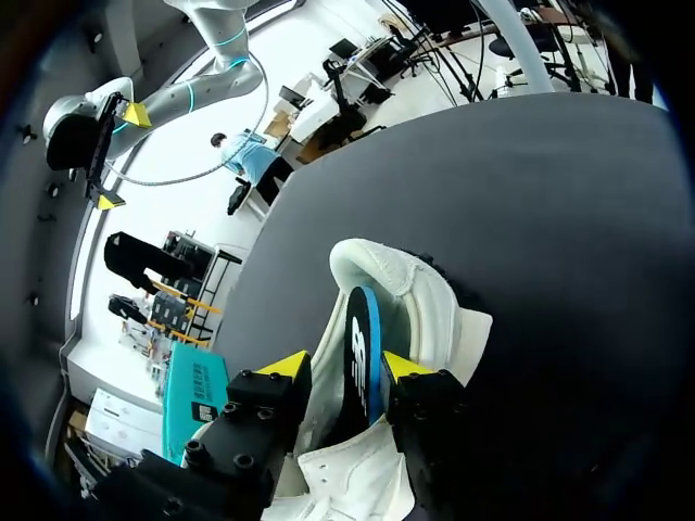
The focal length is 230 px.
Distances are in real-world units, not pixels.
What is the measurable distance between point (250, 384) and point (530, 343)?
172 millimetres

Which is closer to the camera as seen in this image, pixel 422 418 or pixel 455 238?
pixel 422 418

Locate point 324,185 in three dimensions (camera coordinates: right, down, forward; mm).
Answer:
(-52, -195, 528)

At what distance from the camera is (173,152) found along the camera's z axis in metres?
2.047

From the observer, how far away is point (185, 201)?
2302mm

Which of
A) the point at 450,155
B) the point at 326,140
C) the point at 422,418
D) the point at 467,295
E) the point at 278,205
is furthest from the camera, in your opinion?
the point at 326,140

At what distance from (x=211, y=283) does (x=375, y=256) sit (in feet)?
10.492

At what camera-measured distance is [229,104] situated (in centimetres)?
227.6

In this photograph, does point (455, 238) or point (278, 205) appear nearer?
point (455, 238)

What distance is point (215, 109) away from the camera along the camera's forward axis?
7.174 ft

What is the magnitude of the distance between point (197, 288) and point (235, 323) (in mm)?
2159

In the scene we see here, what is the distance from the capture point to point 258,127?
102.74 inches

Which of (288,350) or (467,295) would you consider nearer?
(467,295)

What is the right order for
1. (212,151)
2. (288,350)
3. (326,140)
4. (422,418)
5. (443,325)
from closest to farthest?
(422,418) < (443,325) < (288,350) < (326,140) < (212,151)

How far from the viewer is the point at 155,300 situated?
1.954 metres

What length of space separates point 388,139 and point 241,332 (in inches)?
22.07

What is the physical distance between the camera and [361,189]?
383mm

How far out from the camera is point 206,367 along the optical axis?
1.552ft

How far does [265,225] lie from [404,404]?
0.813 m

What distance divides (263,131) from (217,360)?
301.4 centimetres

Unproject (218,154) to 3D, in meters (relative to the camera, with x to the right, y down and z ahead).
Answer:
(-1.656, -1.453, 2.408)

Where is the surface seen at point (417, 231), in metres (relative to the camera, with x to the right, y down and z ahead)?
(0.080, -0.038, 0.246)

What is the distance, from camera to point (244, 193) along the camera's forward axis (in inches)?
91.16
